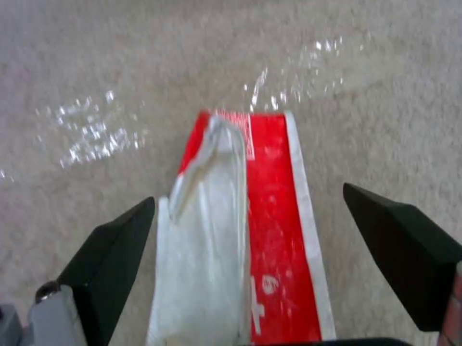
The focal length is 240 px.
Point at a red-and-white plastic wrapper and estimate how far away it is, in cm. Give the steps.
Location: (262, 293)
Edge pixels: (158, 228), (315, 228)
Span in the image = 315 − 158 = 157 px
Actual span ≈ 9.4 cm
Depth = focal length × actual span / span in the image = 240 × 9.4 / 157 = 14.4 cm
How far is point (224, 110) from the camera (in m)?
0.171
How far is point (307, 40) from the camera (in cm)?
19.7
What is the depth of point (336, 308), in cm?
13.2
